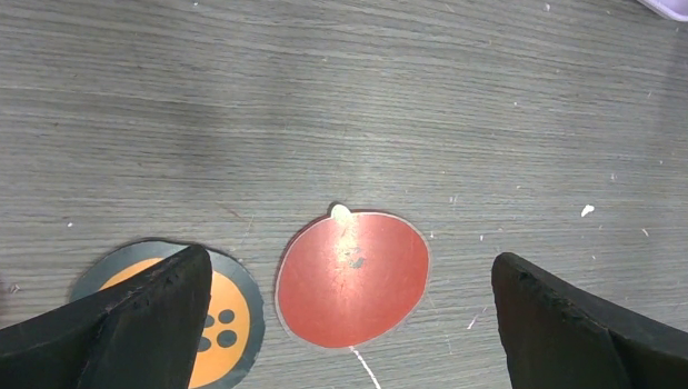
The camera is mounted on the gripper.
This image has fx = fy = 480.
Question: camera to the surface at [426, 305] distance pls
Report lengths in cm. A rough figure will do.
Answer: about 28 cm

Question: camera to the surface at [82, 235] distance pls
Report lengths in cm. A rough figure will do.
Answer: about 20 cm

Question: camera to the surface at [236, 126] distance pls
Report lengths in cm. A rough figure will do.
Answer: about 21 cm

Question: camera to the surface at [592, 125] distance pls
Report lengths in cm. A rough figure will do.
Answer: about 29 cm

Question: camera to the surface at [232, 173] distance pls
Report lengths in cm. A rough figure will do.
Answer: about 22 cm

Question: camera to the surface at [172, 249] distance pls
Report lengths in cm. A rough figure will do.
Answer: about 22 cm

